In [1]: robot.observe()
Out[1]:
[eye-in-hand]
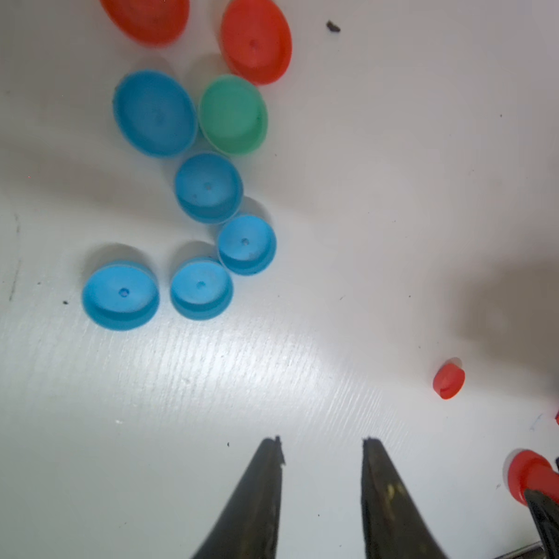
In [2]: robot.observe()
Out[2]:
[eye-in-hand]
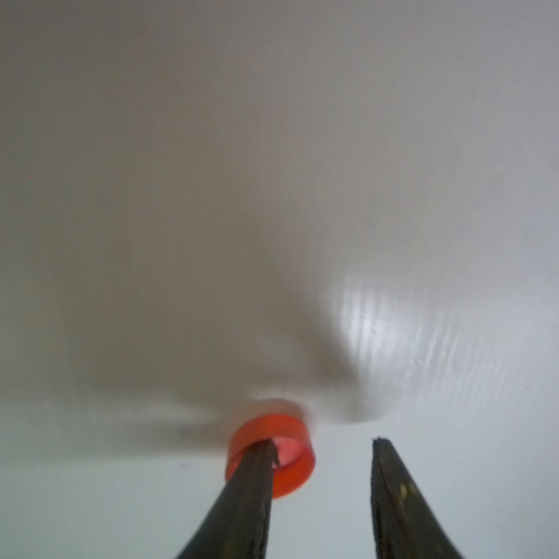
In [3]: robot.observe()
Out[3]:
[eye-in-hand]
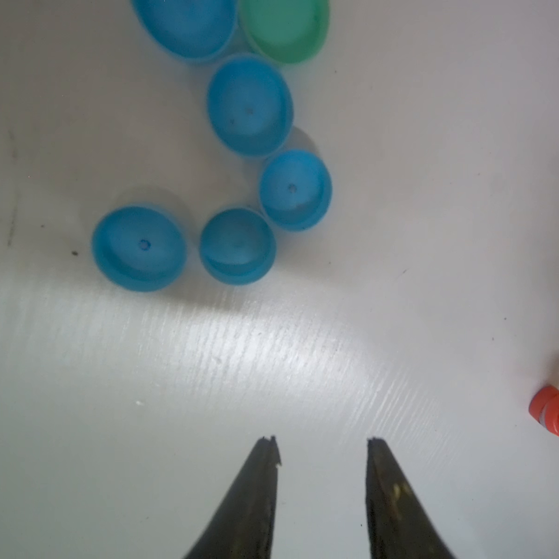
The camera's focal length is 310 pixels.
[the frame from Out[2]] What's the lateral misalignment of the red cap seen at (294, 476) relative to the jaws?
left: 0.009 metres
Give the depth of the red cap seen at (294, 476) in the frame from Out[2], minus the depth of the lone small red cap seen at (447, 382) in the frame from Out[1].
-0.143 metres
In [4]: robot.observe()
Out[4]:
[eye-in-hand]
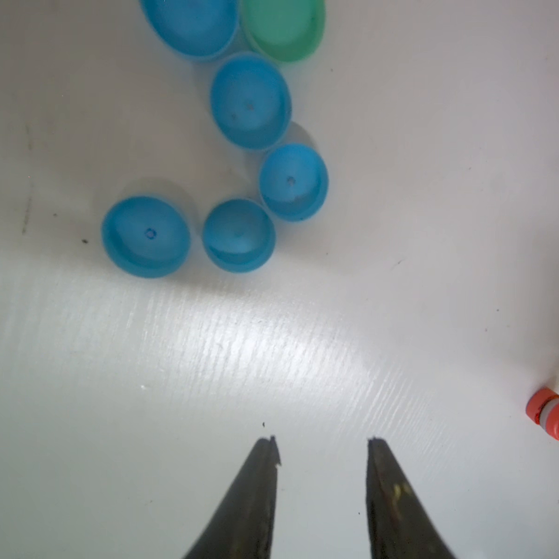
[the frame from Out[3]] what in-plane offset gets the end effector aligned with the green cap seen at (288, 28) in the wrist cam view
left: 0.010 metres; up: 0.108 metres
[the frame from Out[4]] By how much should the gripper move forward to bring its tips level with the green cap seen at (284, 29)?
0.060 metres
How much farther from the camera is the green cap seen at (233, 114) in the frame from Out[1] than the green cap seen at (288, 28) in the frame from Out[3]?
0.028 metres
